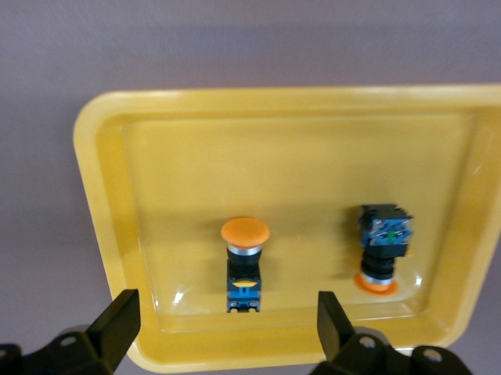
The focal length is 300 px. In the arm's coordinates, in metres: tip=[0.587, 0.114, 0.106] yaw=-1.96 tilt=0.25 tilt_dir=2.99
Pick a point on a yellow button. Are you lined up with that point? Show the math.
Yellow button: at (243, 232)
Going straight down, the gripper lands at: (231, 218)
Gap right in the picture ≈ 0.009 m
Gap up in the picture ≈ -0.006 m
Picture right, in the arm's axes = (cos(yaw), sin(yaw)) = (cos(-1.96), sin(-1.96)) = (-0.379, -0.925)
Picture up, in the arm's axes = (-sin(yaw), cos(yaw)) = (0.925, -0.379)
Move = gap right × picture right + gap up × picture up = 0.009 × (-0.379, -0.925) + (-0.006) × (0.925, -0.379) = (-0.009, -0.006) m
Target = tip + move = (0.587, 0.114) + (-0.009, -0.006) = (0.578, 0.108) m
Length of the move = √((-0.009)² + (-0.006)²) = 0.011 m
Lined up (within 0.02 m)? 0.011 < 0.02, so yes
